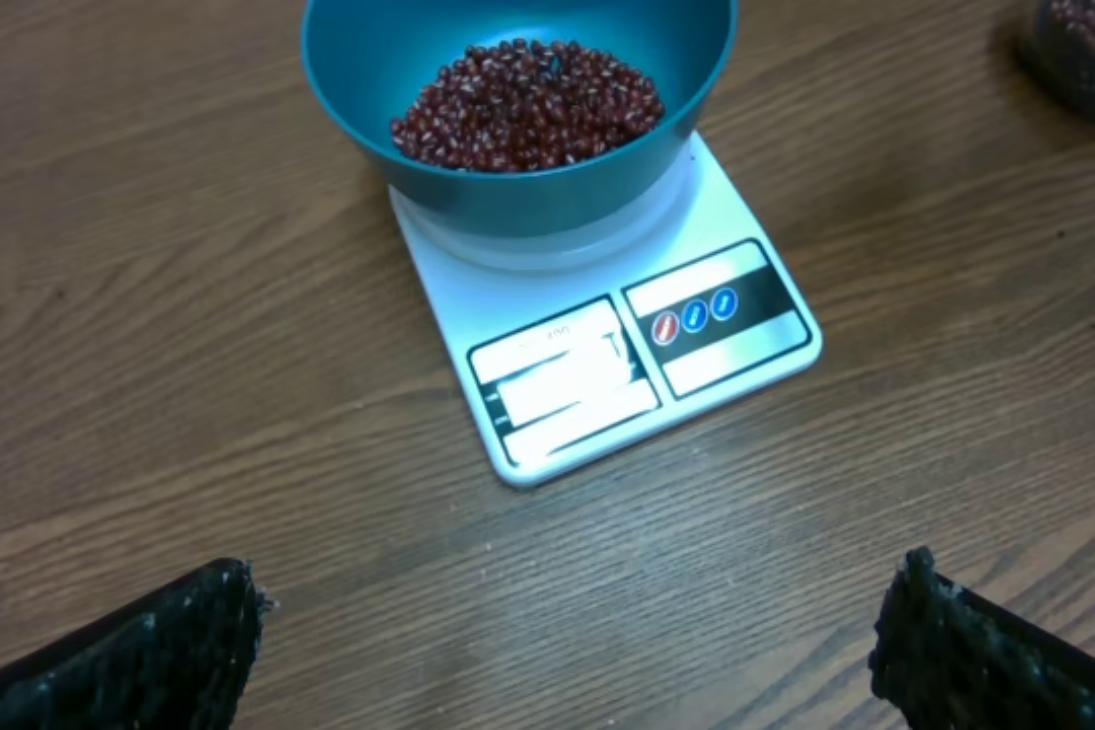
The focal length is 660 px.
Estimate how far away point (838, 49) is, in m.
0.379
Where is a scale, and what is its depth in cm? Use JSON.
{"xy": [625, 321], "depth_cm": 28.8}
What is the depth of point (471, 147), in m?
0.293
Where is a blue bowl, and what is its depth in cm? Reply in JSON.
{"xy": [378, 41], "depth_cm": 28.8}
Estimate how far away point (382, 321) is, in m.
0.316
